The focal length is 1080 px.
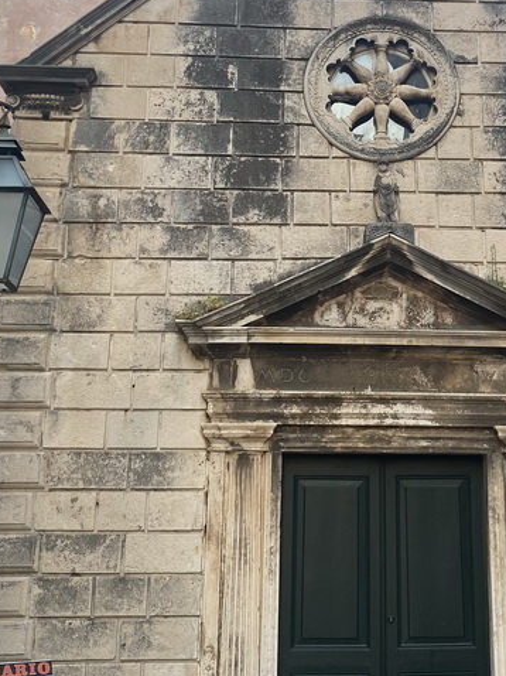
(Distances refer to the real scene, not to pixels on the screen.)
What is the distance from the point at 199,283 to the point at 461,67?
2541 millimetres

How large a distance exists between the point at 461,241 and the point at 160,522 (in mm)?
2819

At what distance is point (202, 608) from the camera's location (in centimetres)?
726

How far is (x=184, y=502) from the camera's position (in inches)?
290

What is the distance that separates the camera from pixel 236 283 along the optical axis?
7.59 m

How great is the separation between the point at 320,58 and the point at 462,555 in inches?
145

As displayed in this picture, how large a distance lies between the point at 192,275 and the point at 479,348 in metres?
2.05

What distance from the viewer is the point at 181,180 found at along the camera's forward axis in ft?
25.4

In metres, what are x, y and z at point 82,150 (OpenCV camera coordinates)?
(-1.22, -1.35, 7.80)

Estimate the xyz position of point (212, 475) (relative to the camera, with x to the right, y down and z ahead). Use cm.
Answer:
(-26, 90, 739)

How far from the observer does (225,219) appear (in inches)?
302

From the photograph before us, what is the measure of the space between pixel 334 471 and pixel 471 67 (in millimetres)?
3135

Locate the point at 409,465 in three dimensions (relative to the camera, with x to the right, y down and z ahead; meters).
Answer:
(1.08, 0.88, 7.57)

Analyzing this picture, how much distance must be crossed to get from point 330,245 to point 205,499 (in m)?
1.92

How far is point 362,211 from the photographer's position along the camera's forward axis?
7.67 meters

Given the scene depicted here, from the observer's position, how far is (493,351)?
7.39m

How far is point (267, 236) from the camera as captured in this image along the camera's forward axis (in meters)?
7.64

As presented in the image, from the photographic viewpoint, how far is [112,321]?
757cm
